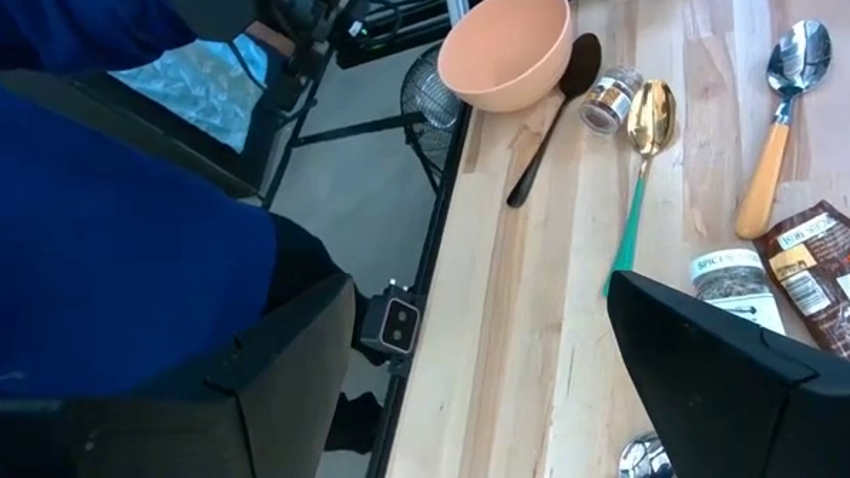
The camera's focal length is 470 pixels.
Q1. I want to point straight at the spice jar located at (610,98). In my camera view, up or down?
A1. up

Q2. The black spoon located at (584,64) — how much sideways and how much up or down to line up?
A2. right: 132 millimeters, then up: 36 millimeters

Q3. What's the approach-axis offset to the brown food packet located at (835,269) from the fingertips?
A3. 158 millimeters

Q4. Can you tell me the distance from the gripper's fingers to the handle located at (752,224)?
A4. 312 millimeters

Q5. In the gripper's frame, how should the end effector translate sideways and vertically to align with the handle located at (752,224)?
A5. right: 213 millimeters, then down: 67 millimeters

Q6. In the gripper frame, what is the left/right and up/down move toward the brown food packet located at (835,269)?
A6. right: 228 millimeters, then down: 73 millimeters

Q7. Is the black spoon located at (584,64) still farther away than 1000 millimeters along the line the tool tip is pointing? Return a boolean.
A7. false

